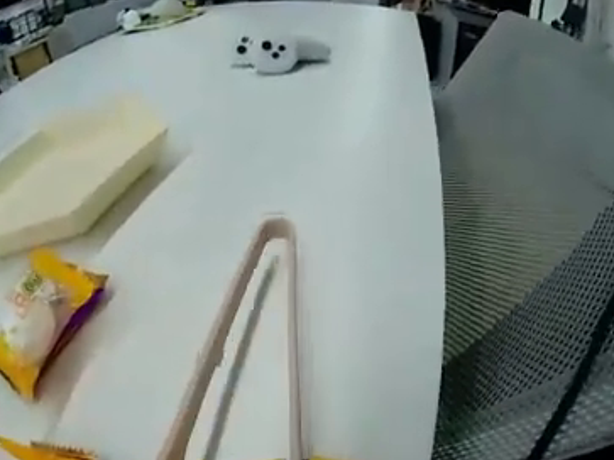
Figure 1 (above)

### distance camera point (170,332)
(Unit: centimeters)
16.8

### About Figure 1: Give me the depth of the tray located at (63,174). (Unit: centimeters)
28.6

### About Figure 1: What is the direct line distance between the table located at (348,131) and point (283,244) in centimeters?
16.6

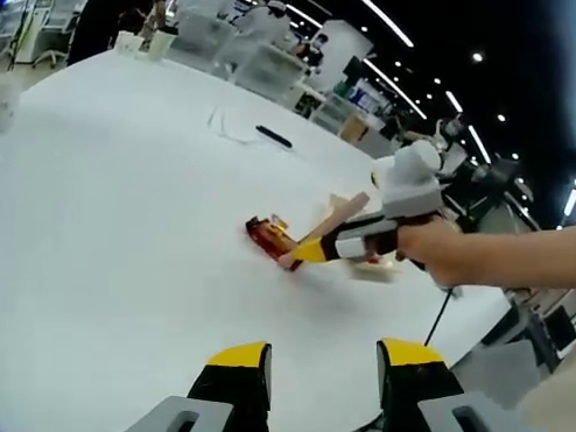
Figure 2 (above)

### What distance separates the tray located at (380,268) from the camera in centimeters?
41.3

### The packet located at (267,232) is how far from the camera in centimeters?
32.7

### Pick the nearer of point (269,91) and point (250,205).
point (250,205)

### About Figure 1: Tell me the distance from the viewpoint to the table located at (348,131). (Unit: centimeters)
33.4

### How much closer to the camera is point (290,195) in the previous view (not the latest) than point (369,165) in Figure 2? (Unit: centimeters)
95.1

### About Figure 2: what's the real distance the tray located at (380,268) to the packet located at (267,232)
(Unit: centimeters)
22.2

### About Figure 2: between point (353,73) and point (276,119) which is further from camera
point (353,73)

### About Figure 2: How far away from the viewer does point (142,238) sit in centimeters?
24.0

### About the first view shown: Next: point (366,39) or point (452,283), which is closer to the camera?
point (452,283)

